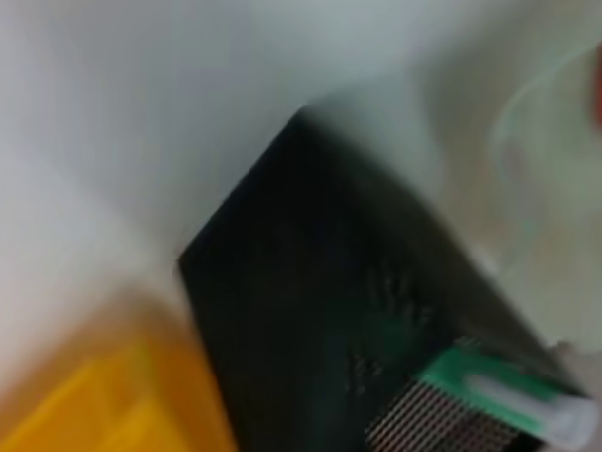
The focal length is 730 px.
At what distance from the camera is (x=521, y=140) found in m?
0.29

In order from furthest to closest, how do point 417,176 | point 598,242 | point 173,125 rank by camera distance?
point 598,242 → point 417,176 → point 173,125

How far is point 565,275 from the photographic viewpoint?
31.3cm

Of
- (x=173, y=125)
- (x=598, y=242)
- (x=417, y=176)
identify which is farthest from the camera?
(x=598, y=242)

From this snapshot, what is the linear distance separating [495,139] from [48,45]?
0.545 feet

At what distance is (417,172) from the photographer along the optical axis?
0.28 m

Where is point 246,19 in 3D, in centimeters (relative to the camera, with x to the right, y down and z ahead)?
(-1.6, -6.1, 21.6)

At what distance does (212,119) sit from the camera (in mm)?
233

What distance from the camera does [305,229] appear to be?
0.23m

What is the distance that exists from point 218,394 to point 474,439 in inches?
3.36

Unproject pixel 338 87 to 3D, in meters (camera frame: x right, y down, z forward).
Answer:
(0.013, -0.046, 0.242)

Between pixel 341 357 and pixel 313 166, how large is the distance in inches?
2.52

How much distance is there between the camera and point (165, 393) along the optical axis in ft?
0.78

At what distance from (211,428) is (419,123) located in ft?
0.42

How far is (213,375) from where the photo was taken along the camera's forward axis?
0.751 feet

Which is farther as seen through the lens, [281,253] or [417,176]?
[417,176]

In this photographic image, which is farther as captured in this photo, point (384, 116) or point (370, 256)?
point (384, 116)

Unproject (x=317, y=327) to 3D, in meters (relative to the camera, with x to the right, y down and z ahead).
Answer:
(0.005, 0.029, 0.209)

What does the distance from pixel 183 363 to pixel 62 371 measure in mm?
43

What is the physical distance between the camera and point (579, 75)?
0.896ft

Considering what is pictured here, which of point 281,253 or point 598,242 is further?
point 598,242

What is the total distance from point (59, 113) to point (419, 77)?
0.12m

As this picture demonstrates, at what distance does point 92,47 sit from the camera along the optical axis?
20.5 centimetres
